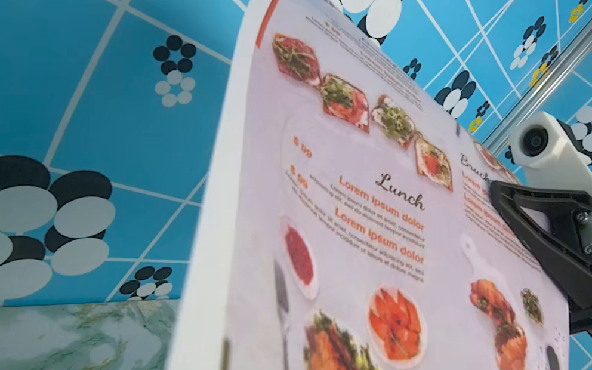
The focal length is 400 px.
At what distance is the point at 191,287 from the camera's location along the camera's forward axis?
0.081m

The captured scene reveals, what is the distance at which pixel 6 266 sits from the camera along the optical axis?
0.453m

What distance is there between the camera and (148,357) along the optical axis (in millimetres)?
532

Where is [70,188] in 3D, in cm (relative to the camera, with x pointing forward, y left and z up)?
(43.6, 22.0, -0.4)

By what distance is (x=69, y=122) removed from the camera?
0.392 m

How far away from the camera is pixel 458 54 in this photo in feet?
2.000

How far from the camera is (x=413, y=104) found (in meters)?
0.199

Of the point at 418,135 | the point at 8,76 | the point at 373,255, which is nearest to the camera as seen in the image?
the point at 373,255

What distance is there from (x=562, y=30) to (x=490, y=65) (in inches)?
7.93

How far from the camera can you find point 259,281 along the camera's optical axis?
0.090 m

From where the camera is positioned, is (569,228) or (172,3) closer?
(569,228)

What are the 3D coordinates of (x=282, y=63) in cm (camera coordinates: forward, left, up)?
(15.1, 0.3, 4.1)

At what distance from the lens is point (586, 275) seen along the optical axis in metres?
0.191

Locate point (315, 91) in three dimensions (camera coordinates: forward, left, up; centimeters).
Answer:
(15.7, -0.9, 3.4)

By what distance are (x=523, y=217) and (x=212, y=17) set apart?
1.047 feet

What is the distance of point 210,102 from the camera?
45.3 cm

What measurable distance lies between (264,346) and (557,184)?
0.273 metres

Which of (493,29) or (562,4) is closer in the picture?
(493,29)

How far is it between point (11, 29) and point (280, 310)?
336mm

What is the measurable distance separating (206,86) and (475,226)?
328mm

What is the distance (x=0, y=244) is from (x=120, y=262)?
125 mm

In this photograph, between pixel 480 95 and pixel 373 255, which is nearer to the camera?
pixel 373 255

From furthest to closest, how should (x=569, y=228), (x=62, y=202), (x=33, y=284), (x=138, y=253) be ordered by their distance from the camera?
(x=138, y=253) > (x=33, y=284) > (x=62, y=202) > (x=569, y=228)
